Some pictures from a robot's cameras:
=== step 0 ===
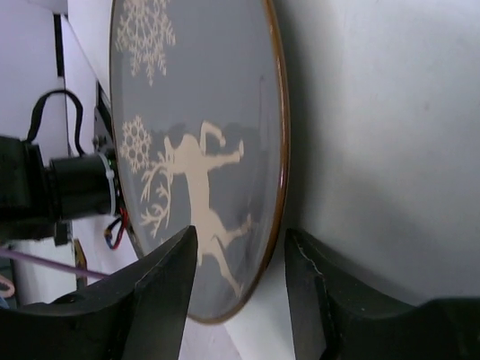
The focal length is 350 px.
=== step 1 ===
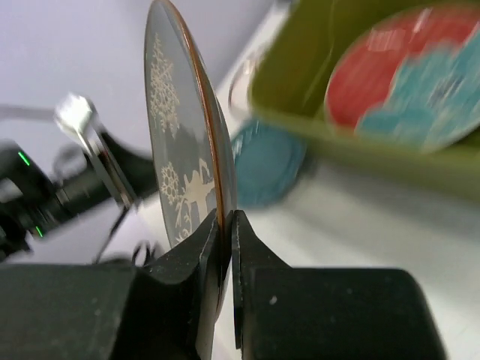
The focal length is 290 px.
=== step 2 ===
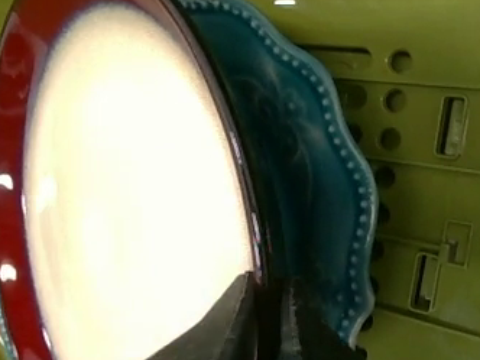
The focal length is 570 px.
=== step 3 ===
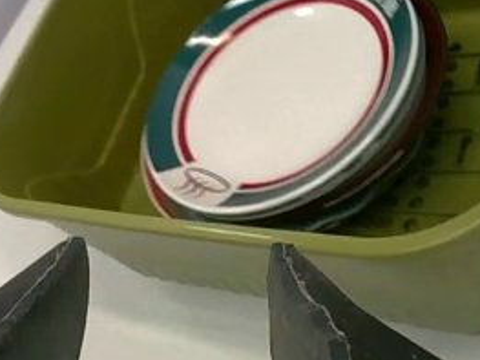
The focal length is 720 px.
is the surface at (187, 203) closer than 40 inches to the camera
Yes.
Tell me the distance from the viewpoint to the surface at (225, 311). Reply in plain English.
The camera depth at the surface at (225, 311) is 20.7 inches.
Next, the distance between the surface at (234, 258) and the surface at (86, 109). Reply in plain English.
The vector from the surface at (234, 258) to the surface at (86, 109) has a length of 9.3 inches.
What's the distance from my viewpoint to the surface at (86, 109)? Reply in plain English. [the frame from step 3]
Relative to the camera, the surface at (86, 109) sits at a depth of 22.5 inches.
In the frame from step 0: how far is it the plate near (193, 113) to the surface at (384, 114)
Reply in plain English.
The distance of the plate near (193, 113) from the surface at (384, 114) is about 4.5 inches.
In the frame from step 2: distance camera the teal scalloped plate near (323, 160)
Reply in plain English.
The teal scalloped plate near (323, 160) is at a depth of 7.1 inches.
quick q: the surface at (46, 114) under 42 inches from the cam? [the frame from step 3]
Yes.
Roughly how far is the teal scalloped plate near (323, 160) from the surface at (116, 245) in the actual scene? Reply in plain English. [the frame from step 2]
distance from the teal scalloped plate near (323, 160) to the surface at (116, 245) is roughly 3.6 inches
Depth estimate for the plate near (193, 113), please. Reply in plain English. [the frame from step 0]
Relative to the camera, the plate near (193, 113) sits at a depth of 7.7 inches.
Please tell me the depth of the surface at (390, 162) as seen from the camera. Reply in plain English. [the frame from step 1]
Seen from the camera, the surface at (390, 162) lies at a depth of 11.6 inches.
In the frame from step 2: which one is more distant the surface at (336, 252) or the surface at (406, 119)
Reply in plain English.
Between the surface at (336, 252) and the surface at (406, 119), the greater distance from the camera belongs to the surface at (406, 119).
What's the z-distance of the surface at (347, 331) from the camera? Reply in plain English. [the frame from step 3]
The estimated depth of the surface at (347, 331) from the camera is 3.8 inches.
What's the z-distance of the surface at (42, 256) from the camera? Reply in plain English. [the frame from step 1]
Judging by eye, the surface at (42, 256) is 30.0 inches from the camera.
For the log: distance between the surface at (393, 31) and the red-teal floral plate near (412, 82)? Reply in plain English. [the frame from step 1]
Between the surface at (393, 31) and the red-teal floral plate near (412, 82), the distance is 3.5 inches.
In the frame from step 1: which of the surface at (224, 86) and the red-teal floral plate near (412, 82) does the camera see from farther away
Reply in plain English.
Looking at the surface at (224, 86) and the red-teal floral plate near (412, 82), the one further back is the surface at (224, 86).
